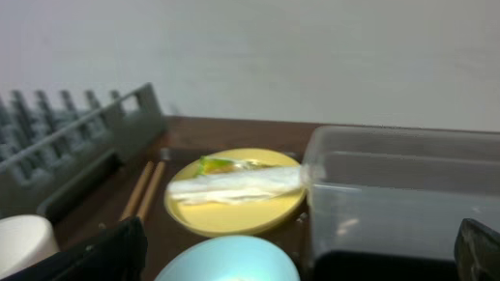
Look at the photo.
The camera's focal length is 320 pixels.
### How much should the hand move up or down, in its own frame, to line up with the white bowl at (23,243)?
0.127 metres down

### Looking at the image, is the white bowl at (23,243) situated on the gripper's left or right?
Left

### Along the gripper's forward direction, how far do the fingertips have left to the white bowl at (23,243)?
0.128 metres

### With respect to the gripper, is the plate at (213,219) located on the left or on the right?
Left

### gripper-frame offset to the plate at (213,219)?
0.105 metres to the left, 0.190 metres down and 0.234 metres forward

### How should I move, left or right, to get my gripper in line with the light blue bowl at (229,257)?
Left

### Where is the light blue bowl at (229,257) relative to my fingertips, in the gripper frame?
0.067 metres to the left, 0.169 metres down and 0.155 metres forward

